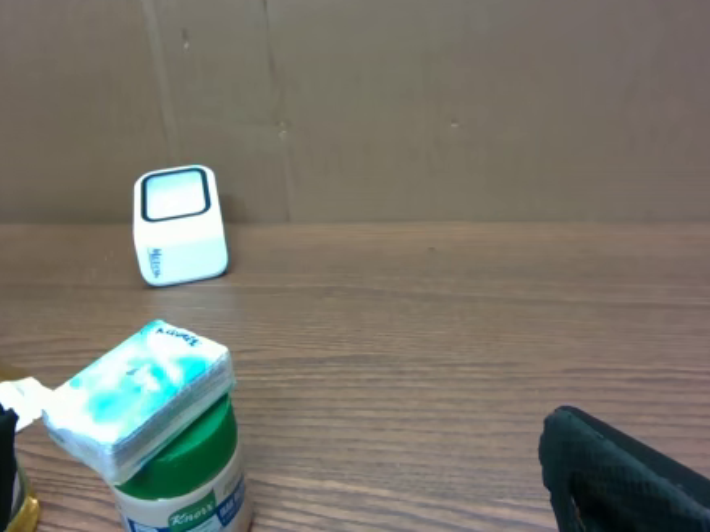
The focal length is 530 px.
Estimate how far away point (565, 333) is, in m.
0.401
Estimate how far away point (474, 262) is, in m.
0.519
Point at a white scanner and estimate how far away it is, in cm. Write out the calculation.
Pixel: (178, 225)
Opposite edges: (133, 233), (221, 218)
Size in pixels = sqrt((221 - 133)^2 + (233 - 218)^2) = 89 px
Real size: about 8.8 cm
Depth = focal length * real size / size in pixels = 530 * 8.8 / 89 = 52.4 cm
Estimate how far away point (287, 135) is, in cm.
61.4
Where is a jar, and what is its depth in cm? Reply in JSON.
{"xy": [191, 468], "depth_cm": 23.1}
